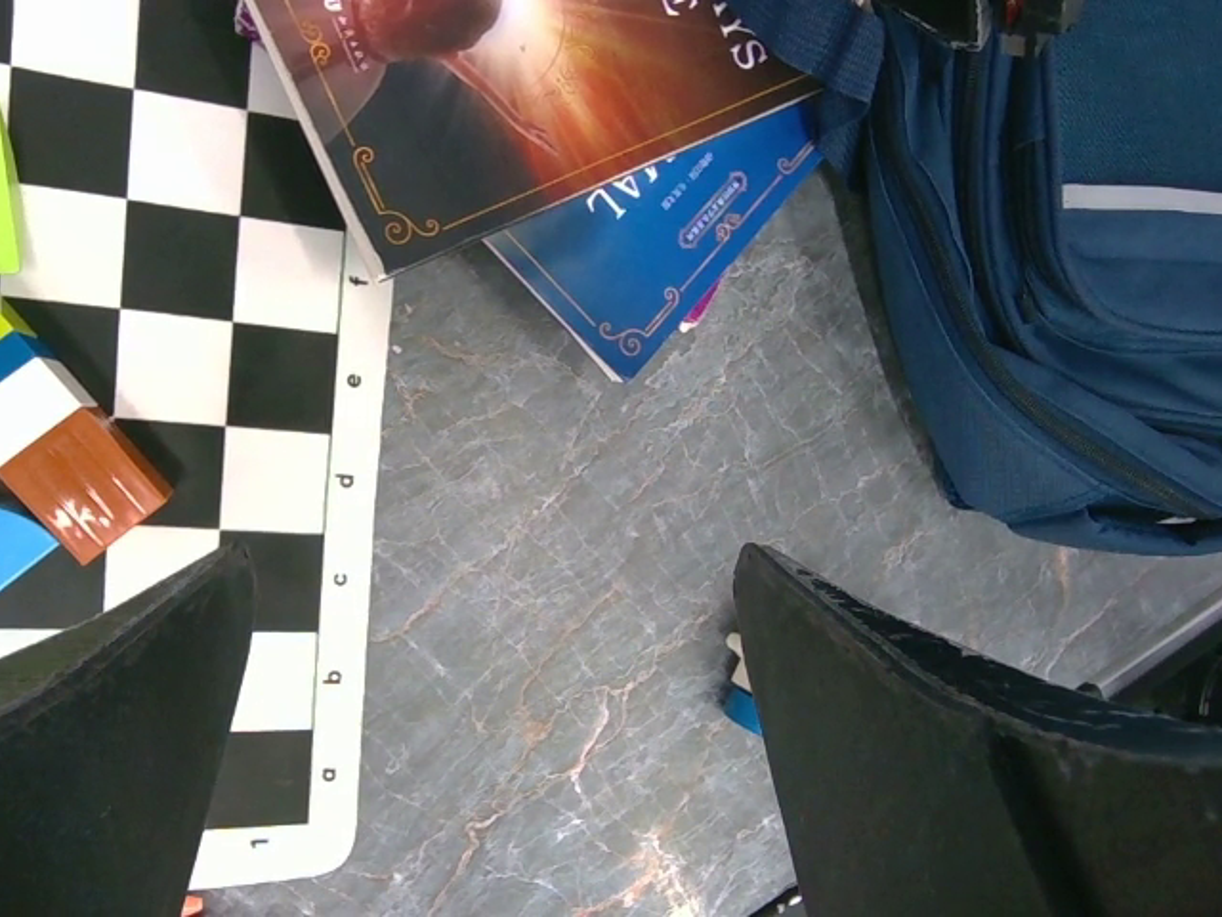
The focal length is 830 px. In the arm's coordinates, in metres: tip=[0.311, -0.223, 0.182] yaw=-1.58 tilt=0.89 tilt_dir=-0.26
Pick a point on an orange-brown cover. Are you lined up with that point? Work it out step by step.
Orange-brown cover: pixel (478, 104)
Going straight down, the gripper lands at: (367, 499)
Error right in the image ≈ 0.030 m
Error up in the image ≈ 0.131 m
Image right, in the arm's axes = (cos(yaw), sin(yaw)) = (cos(-1.58), sin(-1.58)) = (-0.009, -1.000)
Image up, in the arm's axes = (-sin(yaw), cos(yaw)) = (1.000, -0.009)
Move = error right × image right + error up × image up = 0.030 × (-0.009, -1.000) + 0.131 × (1.000, -0.009) = (0.131, -0.031) m
Target = tip + move = (0.311, -0.223) + (0.131, -0.031) = (0.442, -0.254) m
Distance to move = √(0.131² + (-0.031)²) = 0.135 m
Lined up (within 0.02 m)? 0.135 ≥ 0.02, so no
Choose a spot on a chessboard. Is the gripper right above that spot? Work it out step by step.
Chessboard: pixel (180, 287)
Going straight down, the gripper lands at: (367, 499)
Error right in the image ≈ -0.065 m
Error up in the image ≈ 0.075 m
Image right, in the arm's axes = (cos(yaw), sin(yaw)) = (cos(-1.58), sin(-1.58)) = (-0.009, -1.000)
Image up, in the arm's axes = (-sin(yaw), cos(yaw)) = (1.000, -0.009)
Move = error right × image right + error up × image up = -0.065 × (-0.009, -1.000) + 0.075 × (1.000, -0.009) = (0.076, 0.064) m
Target = tip + move = (0.311, -0.223) + (0.076, 0.064) = (0.387, -0.159) m
Distance to move = √(0.076² + 0.064²) = 0.099 m
Lined up (within 0.02 m)? 0.099 ≥ 0.02, so no
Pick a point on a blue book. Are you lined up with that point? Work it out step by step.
Blue book: pixel (625, 253)
Going straight down, the gripper lands at: (367, 499)
Error right in the image ≈ 0.089 m
Error up in the image ≈ 0.090 m
Image right, in the arm's axes = (cos(yaw), sin(yaw)) = (cos(-1.58), sin(-1.58)) = (-0.009, -1.000)
Image up, in the arm's axes = (-sin(yaw), cos(yaw)) = (1.000, -0.009)
Move = error right × image right + error up × image up = 0.089 × (-0.009, -1.000) + 0.090 × (1.000, -0.009) = (0.089, -0.090) m
Target = tip + move = (0.311, -0.223) + (0.089, -0.090) = (0.400, -0.313) m
Distance to move = √(0.089² + (-0.090)²) = 0.127 m
Lined up (within 0.02 m)? 0.127 ≥ 0.02, so no
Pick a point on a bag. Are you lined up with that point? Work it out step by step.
Bag: pixel (1079, 170)
Going straight down, the gripper lands at: (367, 499)
Error right in the image ≈ 0.264 m
Error up in the image ≈ 0.124 m
Image right, in the arm's axes = (cos(yaw), sin(yaw)) = (cos(-1.58), sin(-1.58)) = (-0.009, -1.000)
Image up, in the arm's axes = (-sin(yaw), cos(yaw)) = (1.000, -0.009)
Move = error right × image right + error up × image up = 0.264 × (-0.009, -1.000) + 0.124 × (1.000, -0.009) = (0.122, -0.265) m
Target = tip + move = (0.311, -0.223) + (0.122, -0.265) = (0.433, -0.488) m
Distance to move = √(0.122² + (-0.265)²) = 0.292 m
Lined up (within 0.02 m)? 0.292 ≥ 0.02, so no
